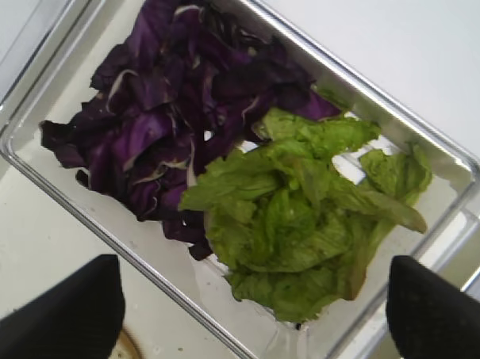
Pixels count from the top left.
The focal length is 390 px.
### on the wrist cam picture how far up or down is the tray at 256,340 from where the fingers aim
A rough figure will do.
down by 10 cm

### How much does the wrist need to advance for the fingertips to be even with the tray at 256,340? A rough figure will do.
8 cm

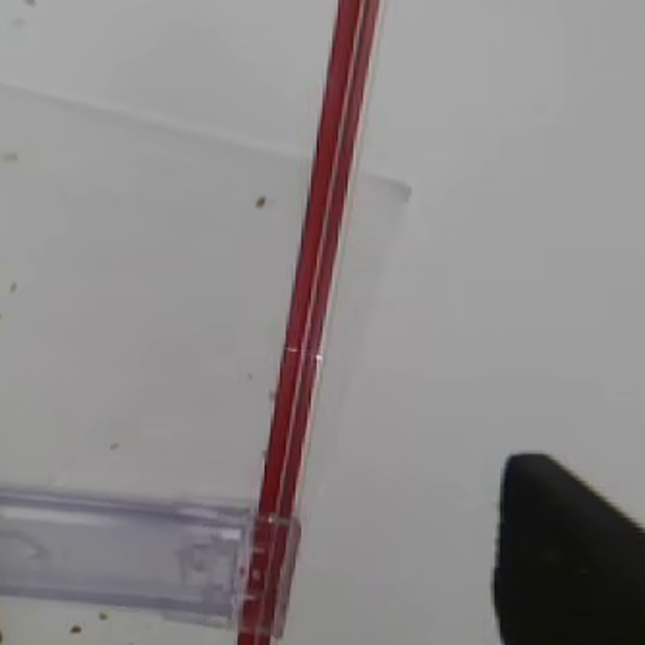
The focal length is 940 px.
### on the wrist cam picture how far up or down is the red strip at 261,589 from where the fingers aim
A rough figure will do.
down by 12 cm

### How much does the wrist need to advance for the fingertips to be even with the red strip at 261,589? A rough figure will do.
13 cm

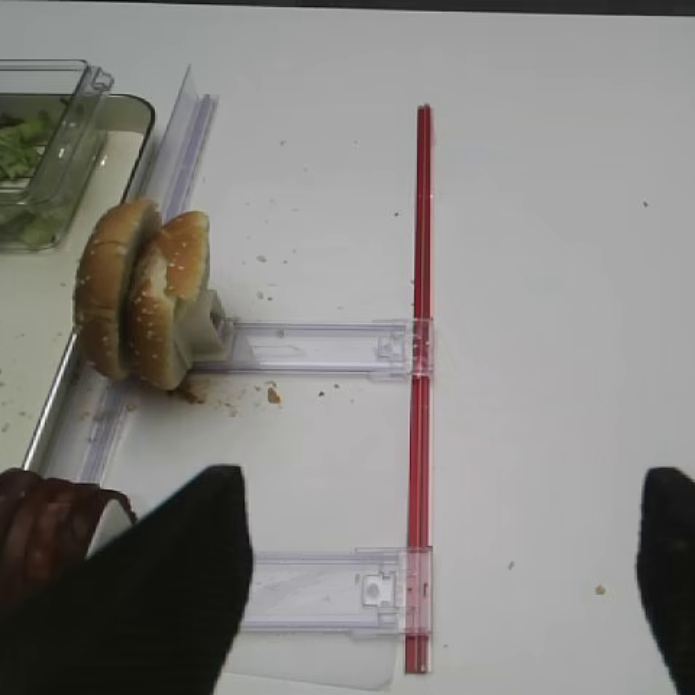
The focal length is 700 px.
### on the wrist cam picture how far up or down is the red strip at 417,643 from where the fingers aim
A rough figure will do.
down by 17 cm

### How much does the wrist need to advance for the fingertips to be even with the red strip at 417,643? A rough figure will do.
14 cm

